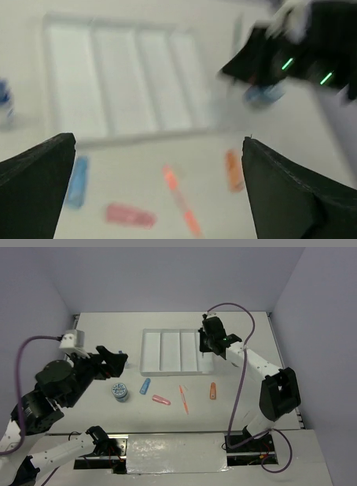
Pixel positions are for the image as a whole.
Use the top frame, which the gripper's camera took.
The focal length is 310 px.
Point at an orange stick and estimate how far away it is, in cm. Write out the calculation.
Location: (233, 169)
Opposite edges: (231, 148), (237, 192)
Size in the image = √((237 - 231)² + (192 - 148)²) = 44 px
True size ≈ 8.7 cm
Depth = focal length × true size / size in the image = 310 × 8.7 / 44 = 61.3 cm
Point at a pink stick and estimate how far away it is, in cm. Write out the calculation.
Location: (130, 215)
Opposite edges: (105, 211), (155, 219)
Size in the image = √((155 - 105)² + (219 - 211)²) = 51 px
True size ≈ 8.6 cm
Depth = focal length × true size / size in the image = 310 × 8.6 / 51 = 52.3 cm
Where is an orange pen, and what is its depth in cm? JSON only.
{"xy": [181, 200], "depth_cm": 55.2}
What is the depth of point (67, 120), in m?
0.529
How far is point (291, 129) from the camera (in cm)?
74.5
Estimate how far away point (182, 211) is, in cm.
54.5
